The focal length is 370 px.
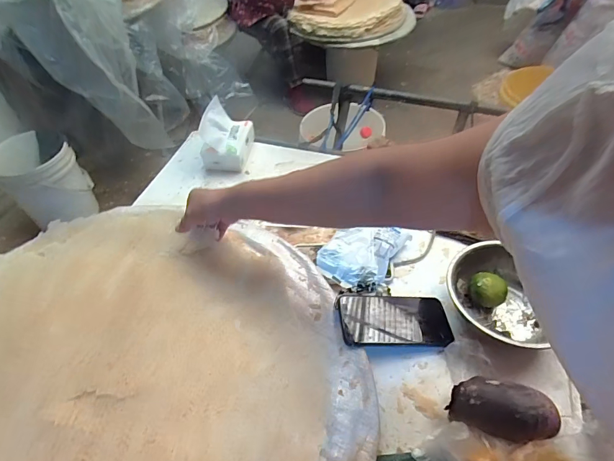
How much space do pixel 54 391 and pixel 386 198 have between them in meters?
0.482

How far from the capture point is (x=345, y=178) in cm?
42.4

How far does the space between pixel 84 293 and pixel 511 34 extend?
246.5cm

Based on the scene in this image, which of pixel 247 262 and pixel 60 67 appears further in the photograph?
pixel 60 67

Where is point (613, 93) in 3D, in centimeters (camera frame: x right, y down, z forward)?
(15.9, -7.2, 20.3)

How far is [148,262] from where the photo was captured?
58.3 cm

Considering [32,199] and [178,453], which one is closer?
[178,453]

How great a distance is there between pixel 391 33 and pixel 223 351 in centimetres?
179.8

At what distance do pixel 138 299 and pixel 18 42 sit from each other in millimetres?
1456

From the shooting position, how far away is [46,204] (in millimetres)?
1433

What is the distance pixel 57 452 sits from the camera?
0.416 m

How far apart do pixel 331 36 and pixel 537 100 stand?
68.96 inches

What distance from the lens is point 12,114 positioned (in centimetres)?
163.0

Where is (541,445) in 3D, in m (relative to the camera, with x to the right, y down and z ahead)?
(0.251, 0.232, 0.413)

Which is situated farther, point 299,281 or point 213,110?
point 213,110

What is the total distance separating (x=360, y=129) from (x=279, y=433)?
1.158 meters

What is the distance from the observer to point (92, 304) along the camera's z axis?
548 millimetres

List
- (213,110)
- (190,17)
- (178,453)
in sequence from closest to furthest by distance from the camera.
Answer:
(178,453) < (213,110) < (190,17)

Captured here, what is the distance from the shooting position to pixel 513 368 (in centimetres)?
51.1

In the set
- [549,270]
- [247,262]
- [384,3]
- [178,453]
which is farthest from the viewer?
[384,3]

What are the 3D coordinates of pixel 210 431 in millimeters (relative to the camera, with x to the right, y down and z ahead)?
(-115, 237, 429)

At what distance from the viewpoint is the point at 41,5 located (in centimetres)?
121.2

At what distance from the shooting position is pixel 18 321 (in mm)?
526
